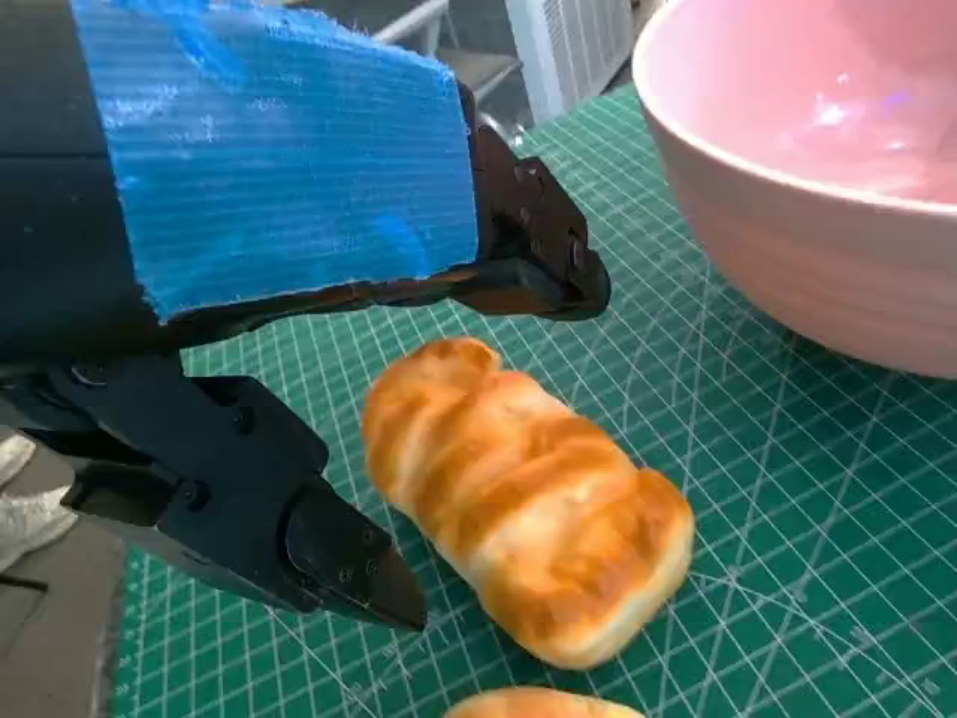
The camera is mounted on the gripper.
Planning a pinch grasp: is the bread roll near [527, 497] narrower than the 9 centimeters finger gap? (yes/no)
yes
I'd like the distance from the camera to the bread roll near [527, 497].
6.0 inches
